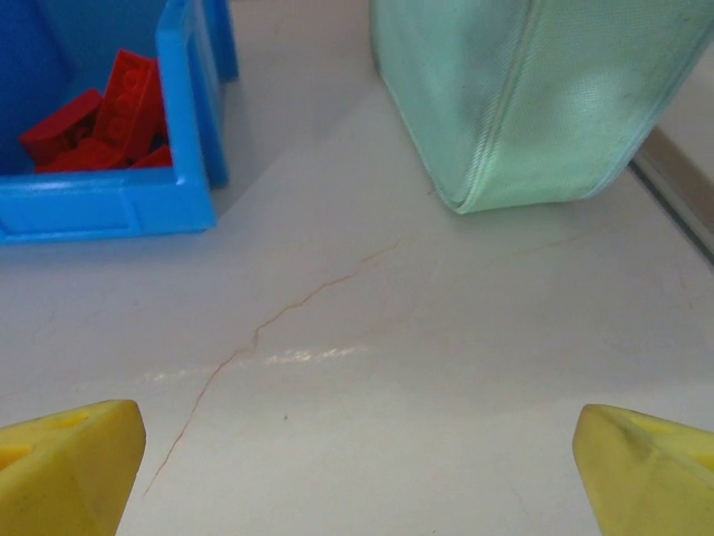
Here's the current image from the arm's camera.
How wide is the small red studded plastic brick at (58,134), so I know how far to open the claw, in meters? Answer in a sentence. The width of the small red studded plastic brick at (58,134) is 0.024 meters.
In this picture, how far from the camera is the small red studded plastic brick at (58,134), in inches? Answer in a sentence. The small red studded plastic brick at (58,134) lies at roughly 10.5 inches from the camera.
